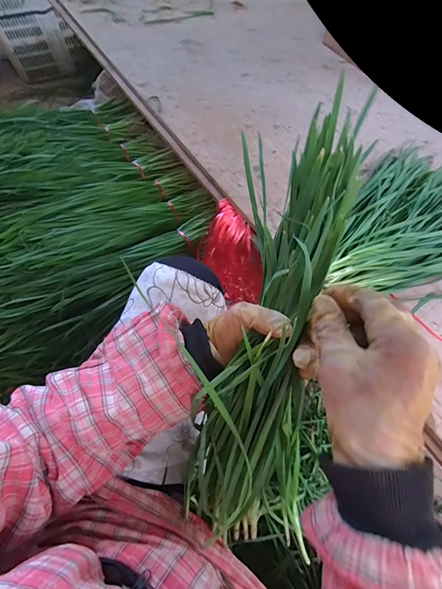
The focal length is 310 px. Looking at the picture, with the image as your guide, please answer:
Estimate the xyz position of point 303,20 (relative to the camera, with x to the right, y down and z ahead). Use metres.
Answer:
(0.222, -0.741, 0.840)

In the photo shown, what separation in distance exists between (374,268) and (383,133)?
1.237 feet

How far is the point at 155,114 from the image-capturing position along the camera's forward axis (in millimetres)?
655

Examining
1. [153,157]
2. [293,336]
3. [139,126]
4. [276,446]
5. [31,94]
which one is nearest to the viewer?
[293,336]

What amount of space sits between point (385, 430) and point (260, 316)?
0.13 m

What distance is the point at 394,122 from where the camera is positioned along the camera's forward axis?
0.65 metres

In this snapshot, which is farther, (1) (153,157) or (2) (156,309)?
(1) (153,157)

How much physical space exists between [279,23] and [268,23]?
0.100 ft

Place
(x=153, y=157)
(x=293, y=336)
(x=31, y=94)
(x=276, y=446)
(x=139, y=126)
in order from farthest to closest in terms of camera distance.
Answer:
(x=31, y=94)
(x=139, y=126)
(x=153, y=157)
(x=276, y=446)
(x=293, y=336)

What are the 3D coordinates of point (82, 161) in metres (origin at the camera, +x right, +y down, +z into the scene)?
(-0.324, -0.311, 0.729)

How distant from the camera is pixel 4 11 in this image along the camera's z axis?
106.8cm

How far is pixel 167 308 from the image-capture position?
0.33m

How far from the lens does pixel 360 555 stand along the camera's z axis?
16.4cm

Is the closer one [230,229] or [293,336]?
[293,336]

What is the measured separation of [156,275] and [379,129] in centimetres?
57.9

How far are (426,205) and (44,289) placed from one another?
0.69m

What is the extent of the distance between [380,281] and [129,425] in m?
0.37

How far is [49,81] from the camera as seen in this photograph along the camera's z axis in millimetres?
1347

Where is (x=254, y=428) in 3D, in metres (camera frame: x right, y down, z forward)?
(0.031, 0.125, 0.290)

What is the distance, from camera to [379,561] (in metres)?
0.16

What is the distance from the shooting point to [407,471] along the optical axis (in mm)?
169

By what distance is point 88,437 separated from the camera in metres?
0.29

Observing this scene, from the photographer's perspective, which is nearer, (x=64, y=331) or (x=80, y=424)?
(x=80, y=424)
